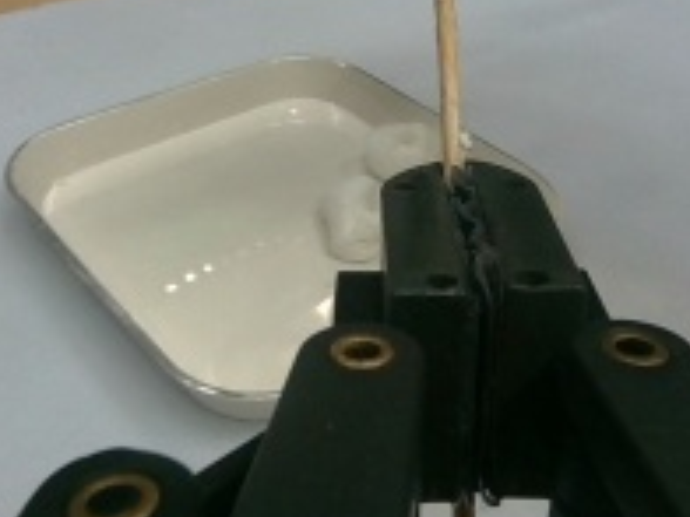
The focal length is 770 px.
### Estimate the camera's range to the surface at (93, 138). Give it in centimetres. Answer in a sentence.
The distance from the camera to the surface at (93, 138) is 28.8cm.

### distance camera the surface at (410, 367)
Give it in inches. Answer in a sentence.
Along the camera's viewing axis, the surface at (410, 367) is 2.8in out.

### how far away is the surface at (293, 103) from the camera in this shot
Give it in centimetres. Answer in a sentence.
Along the camera's viewing axis, the surface at (293, 103) is 33.5cm out.

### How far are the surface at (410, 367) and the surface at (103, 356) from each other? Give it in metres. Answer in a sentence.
Going straight from the surface at (410, 367) to the surface at (103, 356) covers 0.175m.

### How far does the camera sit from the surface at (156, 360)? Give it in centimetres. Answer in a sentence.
The estimated depth of the surface at (156, 360) from the camera is 20.6cm.

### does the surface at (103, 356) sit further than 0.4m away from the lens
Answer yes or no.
no

